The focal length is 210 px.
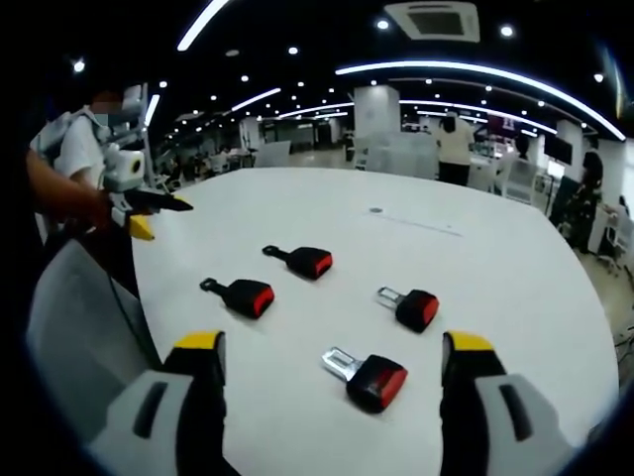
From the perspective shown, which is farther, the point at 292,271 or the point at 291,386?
the point at 292,271

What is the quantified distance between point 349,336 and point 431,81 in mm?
6226

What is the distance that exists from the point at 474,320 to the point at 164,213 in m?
1.184

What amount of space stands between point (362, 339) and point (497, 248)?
39.9cm

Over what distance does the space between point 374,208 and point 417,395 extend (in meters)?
0.521

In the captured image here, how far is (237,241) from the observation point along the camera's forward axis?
475mm

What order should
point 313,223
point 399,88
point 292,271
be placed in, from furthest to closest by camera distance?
1. point 399,88
2. point 313,223
3. point 292,271

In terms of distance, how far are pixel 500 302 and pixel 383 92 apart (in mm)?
6079

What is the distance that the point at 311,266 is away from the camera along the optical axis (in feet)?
1.063

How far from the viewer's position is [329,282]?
329 millimetres

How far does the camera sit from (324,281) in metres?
0.332

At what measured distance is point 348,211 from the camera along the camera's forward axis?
59.7cm

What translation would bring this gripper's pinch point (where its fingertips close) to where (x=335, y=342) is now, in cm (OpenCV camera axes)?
(0.7, 5.7, 10.3)

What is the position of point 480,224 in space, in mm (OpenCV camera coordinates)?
(447, -52, 481)

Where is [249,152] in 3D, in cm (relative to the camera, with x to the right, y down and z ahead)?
(-226.7, -267.9, 549.2)

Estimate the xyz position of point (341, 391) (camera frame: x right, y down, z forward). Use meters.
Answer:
(0.016, 0.149, 0.172)

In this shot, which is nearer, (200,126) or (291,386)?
(291,386)

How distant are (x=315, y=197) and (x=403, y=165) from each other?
744 mm

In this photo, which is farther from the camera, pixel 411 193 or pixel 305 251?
pixel 411 193

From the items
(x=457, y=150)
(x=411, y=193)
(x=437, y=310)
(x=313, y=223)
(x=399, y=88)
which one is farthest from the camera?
(x=399, y=88)

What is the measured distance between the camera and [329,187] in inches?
33.38

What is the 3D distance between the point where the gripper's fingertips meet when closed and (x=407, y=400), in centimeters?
12.4

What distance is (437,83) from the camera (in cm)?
379.3

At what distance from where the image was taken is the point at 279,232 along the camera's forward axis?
1.642 feet

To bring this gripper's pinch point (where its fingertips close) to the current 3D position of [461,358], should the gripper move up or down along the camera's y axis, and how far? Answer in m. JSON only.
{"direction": "up", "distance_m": 0.022}

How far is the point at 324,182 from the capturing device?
3.072 ft

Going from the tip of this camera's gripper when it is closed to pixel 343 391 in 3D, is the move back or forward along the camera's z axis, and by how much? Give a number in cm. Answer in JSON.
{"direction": "forward", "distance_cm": 4.6}
